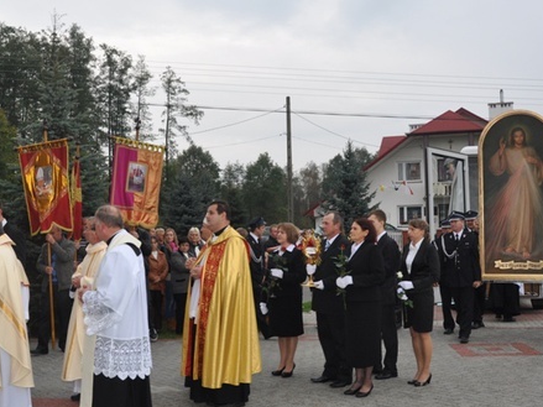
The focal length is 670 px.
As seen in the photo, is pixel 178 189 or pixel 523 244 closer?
pixel 523 244

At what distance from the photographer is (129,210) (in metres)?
11.4

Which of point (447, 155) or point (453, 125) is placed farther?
point (453, 125)

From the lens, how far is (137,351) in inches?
217

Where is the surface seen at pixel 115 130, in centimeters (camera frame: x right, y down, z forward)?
(-985, -460, 4242)

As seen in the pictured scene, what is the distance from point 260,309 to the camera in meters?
8.81

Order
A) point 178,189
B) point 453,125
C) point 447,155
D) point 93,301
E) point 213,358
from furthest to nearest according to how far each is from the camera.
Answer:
1. point 453,125
2. point 178,189
3. point 447,155
4. point 213,358
5. point 93,301

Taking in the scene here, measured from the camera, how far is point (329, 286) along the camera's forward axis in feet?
26.1

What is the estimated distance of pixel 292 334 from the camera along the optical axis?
28.6ft

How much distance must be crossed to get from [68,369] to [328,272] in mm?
3149

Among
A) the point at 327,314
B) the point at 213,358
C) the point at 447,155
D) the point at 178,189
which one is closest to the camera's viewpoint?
the point at 213,358

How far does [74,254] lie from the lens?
34.8 ft

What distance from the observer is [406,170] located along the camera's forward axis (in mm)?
47546

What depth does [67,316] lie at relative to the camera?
34.1 ft

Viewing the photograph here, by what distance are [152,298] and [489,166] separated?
7.19 meters

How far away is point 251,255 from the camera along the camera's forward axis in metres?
7.88

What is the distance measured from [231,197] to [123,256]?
134 feet

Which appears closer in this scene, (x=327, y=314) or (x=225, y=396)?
(x=225, y=396)

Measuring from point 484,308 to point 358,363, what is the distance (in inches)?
300

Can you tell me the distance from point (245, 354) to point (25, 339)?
2207 millimetres

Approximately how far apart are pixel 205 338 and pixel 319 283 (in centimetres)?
160

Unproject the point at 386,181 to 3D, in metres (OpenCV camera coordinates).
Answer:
(8.22, -1.59, 48.27)

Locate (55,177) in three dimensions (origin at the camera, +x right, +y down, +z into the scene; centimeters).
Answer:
(-352, -42, 1090)
